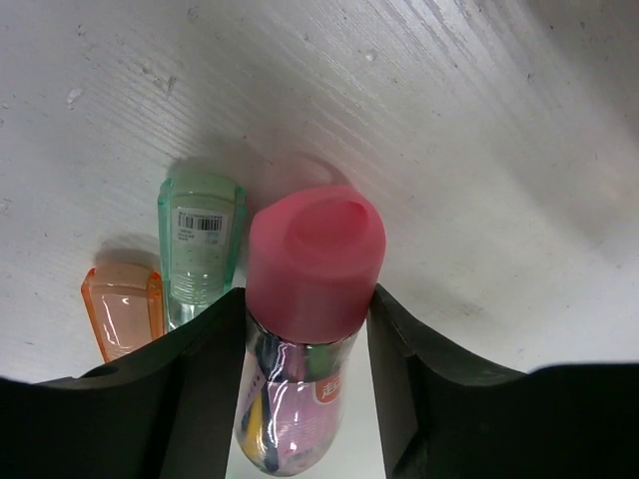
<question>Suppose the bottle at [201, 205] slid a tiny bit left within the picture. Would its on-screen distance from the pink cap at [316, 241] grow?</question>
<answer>yes</answer>
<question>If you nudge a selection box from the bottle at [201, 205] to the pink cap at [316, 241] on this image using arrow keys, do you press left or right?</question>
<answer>right</answer>
